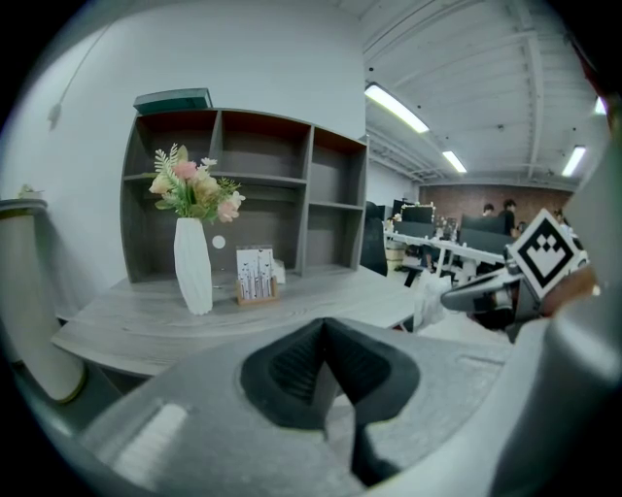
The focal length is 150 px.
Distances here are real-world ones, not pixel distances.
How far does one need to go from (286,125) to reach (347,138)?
23.1cm

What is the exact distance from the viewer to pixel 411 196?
4108 mm

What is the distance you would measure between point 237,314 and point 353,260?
1.642 ft

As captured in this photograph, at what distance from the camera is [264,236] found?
55.5cm

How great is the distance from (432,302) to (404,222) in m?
2.510

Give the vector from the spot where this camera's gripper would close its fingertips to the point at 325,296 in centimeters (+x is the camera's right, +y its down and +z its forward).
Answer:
(1.4, 8.7, 28.9)

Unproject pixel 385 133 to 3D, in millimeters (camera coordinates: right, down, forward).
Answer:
(1308, -2184, 2254)

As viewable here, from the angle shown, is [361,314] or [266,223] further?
[266,223]

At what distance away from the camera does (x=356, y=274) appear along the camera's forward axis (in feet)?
1.910

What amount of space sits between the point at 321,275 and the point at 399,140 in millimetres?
3341

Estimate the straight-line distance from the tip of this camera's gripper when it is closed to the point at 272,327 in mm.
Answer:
208

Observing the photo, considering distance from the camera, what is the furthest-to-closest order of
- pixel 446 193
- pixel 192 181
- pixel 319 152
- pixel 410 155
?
pixel 446 193 → pixel 410 155 → pixel 319 152 → pixel 192 181

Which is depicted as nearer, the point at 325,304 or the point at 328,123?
the point at 325,304

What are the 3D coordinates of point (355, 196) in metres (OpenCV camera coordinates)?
(0.166, -0.220, 0.612)

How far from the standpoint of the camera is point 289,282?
0.468m

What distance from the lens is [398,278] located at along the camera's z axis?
7.491 ft

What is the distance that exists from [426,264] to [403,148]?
95.54 inches

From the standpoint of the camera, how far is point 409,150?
8.447 ft

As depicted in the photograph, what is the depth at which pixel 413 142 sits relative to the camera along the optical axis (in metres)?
2.288

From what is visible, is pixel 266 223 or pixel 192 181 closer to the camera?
pixel 192 181

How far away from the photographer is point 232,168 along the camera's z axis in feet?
1.473

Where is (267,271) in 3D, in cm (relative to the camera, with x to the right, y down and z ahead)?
(-12.7, 6.3, 36.2)

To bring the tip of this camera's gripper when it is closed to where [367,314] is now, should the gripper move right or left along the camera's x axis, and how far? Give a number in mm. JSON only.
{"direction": "right", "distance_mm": 112}

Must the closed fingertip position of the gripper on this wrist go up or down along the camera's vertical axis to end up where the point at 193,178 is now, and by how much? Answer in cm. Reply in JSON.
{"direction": "up", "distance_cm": 17.7}

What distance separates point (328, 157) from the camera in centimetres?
58.6

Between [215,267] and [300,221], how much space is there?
14.75 inches

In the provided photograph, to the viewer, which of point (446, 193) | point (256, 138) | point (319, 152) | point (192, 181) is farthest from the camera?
point (446, 193)
